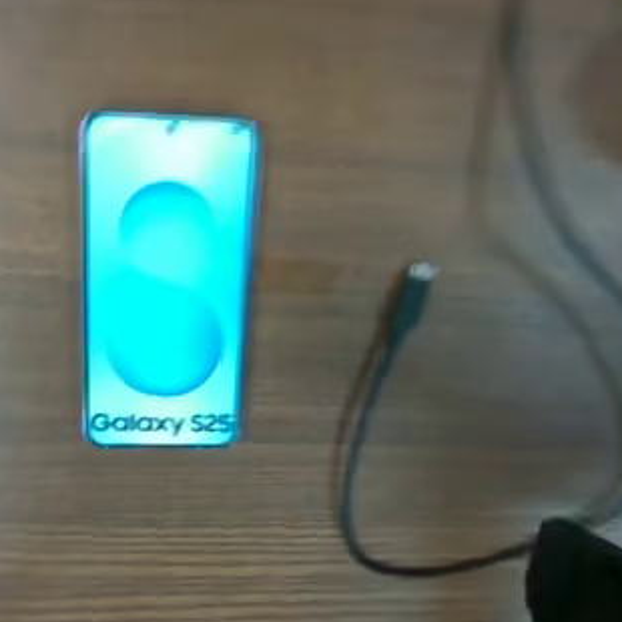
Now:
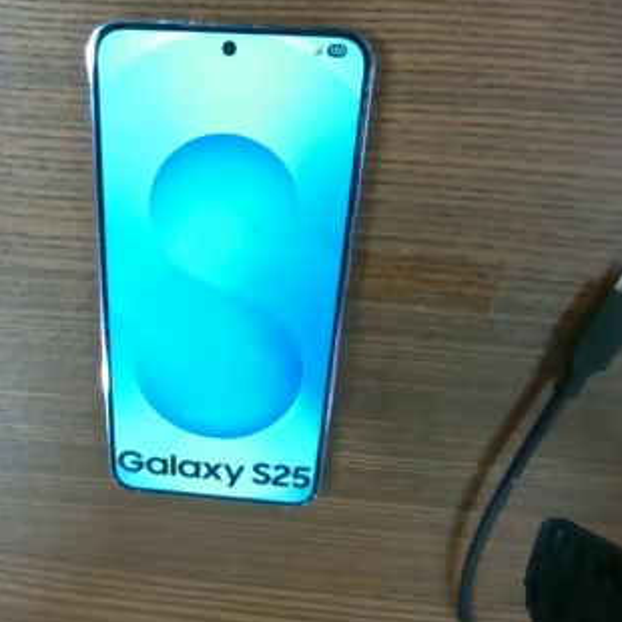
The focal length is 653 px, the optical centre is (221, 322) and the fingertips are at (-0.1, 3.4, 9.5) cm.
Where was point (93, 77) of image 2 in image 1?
[82, 146]
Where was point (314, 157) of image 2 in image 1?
[224, 196]
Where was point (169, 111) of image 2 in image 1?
[132, 167]
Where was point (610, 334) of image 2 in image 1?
[411, 305]
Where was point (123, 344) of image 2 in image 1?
[97, 326]
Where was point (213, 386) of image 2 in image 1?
[161, 356]
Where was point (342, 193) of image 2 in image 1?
[242, 218]
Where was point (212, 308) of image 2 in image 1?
[160, 298]
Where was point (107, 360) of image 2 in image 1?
[84, 340]
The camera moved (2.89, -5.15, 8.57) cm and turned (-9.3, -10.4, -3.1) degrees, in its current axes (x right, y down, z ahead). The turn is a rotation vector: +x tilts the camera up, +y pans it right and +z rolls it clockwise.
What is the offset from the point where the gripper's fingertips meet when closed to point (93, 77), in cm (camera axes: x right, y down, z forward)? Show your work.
Match in image 1: (82, 146)
Lens distortion: small
Without the rotation = (82, 146) rotated by (9.3, 10.4, 3.1) degrees = (211, 27)
Parallax in x = 211 - 93 = 118 px
Pixels from centre = 211 - 221 = -10 px
Depth = (focal length × move right - pixels from centre × move ahead) / parallax = (653 × 2.89 - (-10) × 8.57) / 118 = (1887.17 - (-85.7)) / 118 = 1972.87 / 118 = 16.7 cm
Right of the camera = (x - centre x) × depth / focal length = (93 - 221) × 16.7 / 653 = -3.3 cm
Down from the camera = (y - centre y) × depth / focal length = (77 - 322) × 16.7 / 653 = -6.3 cm
From the fingertips = (right, down, depth) - fingertips = (-3.3, -6.3, 16.7) - (-0.1, 3.4, 9.5) = (-3.2, -9.7, 7.2) cm
Between the fingers? no
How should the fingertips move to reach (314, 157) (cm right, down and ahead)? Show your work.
Match in image 1: (224, 196)
Lens distortion: small
Without the rotation = (224, 196) rotated by (9.3, 10.4, 3.1) degrees = (357, 81)
Parallax in y = 81 - 157 = -76 px
Pixels from centre = 81 - 322 = -241 px
Depth = (focal length × move down - pixels from centre × move ahead) / parallax = (653 × (-5.15) - (-241) × 8.57) / (-76) = (-3362.95 - (-2065.37)) / (-76) = -1297.58 / (-76) = 17.1 cm
Right of the camera = (x - centre x) × depth / focal length = (314 - 221) × 17.1 / 653 = 2.4 cm
Down from the camera = (y - centre y) × depth / focal length = (157 - 322) × 17.1 / 653 = -4.3 cm
From the fingertips = (right, down, depth) - fingertips = (2.4, -4.3, 17.1) - (-0.1, 3.4, 9.5) = (2.5, -7.7, 7.6) cm
Between the fingers? no
